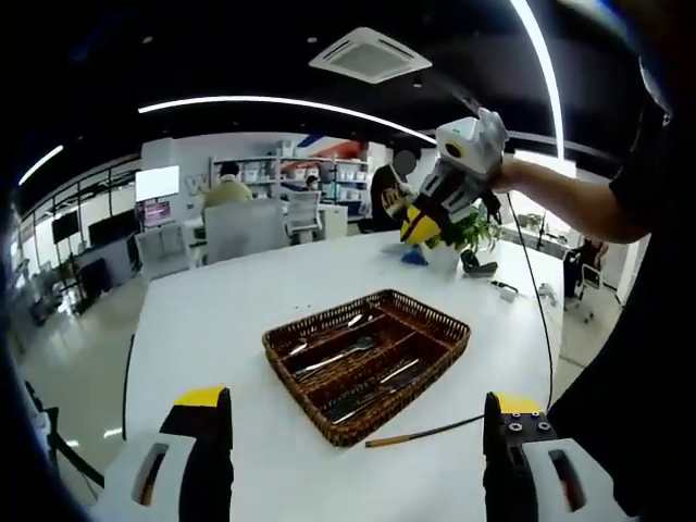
The brown wicker tray at (x=299, y=394) and the point at (x=520, y=282): which one is nearer to the camera?
the brown wicker tray at (x=299, y=394)
Tell me whether the potted plant at (x=474, y=232) is closer to the camera than the white table at (x=218, y=315).
no
Which of these is closer to the viewer: the point at (x=209, y=381) or the point at (x=480, y=195)?
the point at (x=480, y=195)
Would you say the point at (x=347, y=153) is behind the point at (x=380, y=309), depth-wise, from the camera's view?
yes
How much distance separates the camera from the point at (x=175, y=344)? Use inches.
15.6 inches
If I'm looking through this camera, how far away is the point at (x=368, y=133)? Use inches.
185.3 inches
how far is the point at (x=175, y=344) from the white table at (x=218, y=315) in real life
Use inches.
5.9 inches
